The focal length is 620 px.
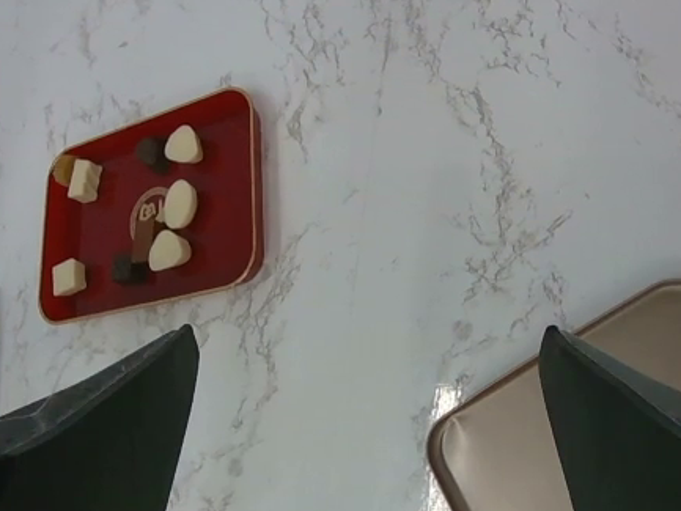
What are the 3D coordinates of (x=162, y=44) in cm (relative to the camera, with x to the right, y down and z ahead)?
(-16.6, -19.8, 58.6)

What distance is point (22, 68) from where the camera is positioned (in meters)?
0.69

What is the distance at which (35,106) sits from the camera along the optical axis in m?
0.67

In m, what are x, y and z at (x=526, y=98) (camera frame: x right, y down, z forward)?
(0.121, -0.103, 0.395)

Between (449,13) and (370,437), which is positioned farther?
(449,13)

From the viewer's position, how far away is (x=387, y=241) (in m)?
0.42

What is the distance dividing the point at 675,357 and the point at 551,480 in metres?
0.10

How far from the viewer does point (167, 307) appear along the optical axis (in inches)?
20.06

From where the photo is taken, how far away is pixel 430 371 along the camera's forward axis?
0.39 m

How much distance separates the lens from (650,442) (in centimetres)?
9.0

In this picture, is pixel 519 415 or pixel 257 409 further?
pixel 257 409

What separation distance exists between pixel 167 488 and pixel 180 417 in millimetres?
15

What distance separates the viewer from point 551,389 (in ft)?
0.46

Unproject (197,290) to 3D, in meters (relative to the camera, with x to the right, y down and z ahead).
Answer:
(-0.113, 0.028, 0.495)

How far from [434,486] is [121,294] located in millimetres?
314

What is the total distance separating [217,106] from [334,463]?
11.83 inches

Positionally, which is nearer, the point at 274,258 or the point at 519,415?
the point at 519,415

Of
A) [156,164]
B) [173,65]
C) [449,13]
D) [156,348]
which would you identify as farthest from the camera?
[173,65]

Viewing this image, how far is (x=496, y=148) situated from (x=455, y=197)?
41 millimetres

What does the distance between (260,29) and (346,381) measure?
1.013 ft

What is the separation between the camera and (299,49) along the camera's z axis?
1.644 feet

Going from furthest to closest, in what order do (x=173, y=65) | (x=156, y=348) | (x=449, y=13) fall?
(x=173, y=65)
(x=449, y=13)
(x=156, y=348)

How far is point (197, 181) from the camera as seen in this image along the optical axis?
522 mm
